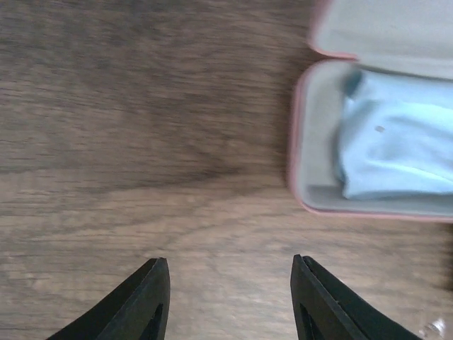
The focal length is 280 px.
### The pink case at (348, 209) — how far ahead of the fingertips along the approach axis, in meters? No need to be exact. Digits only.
0.04

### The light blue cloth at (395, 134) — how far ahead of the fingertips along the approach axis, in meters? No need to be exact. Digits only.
0.05

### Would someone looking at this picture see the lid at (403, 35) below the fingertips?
no

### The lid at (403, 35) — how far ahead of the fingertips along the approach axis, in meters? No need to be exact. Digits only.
0.05

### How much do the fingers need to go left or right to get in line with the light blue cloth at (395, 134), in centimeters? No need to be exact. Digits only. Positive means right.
8

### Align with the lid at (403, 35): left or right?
right

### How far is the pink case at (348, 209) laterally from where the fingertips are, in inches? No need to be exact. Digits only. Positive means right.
2

